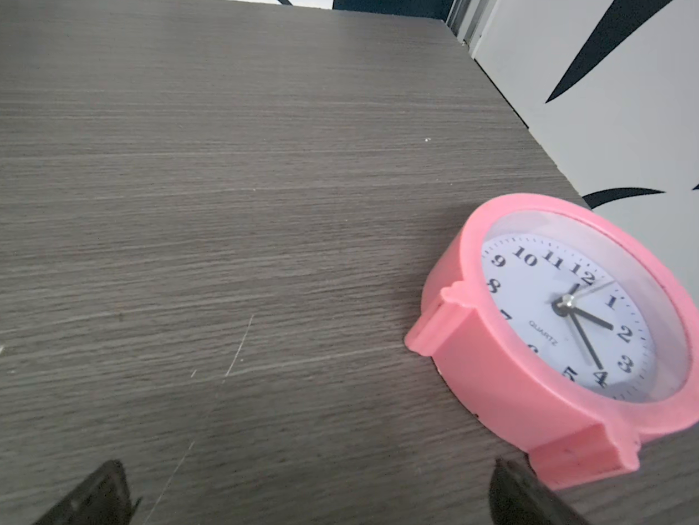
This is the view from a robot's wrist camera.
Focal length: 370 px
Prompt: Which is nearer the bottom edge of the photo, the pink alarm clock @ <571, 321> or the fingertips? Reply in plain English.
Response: The fingertips are closer to the bottom edge than the pink alarm clock @ <571, 321>.

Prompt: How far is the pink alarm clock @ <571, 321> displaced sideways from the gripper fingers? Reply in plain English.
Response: Laterally, the pink alarm clock @ <571, 321> lies away from the gripper tips by 0.104 metres to the right.

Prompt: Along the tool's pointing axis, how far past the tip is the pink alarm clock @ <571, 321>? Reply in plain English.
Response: The approach depth from the fingertips to the pink alarm clock @ <571, 321> is about 0.067 metres.

